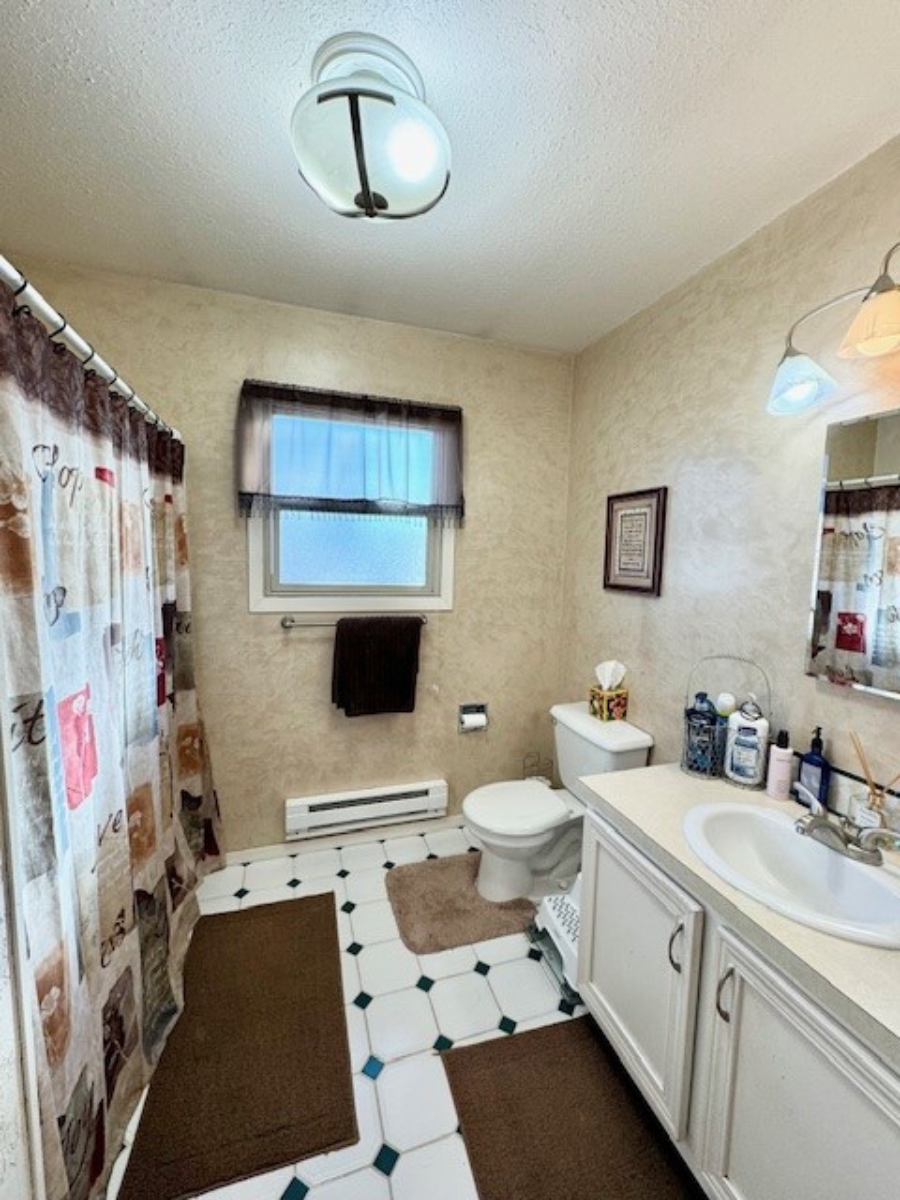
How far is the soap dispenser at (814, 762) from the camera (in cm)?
124.4
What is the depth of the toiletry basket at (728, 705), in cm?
145.1
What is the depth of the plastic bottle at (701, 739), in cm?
145.4
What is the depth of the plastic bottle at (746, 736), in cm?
137.3
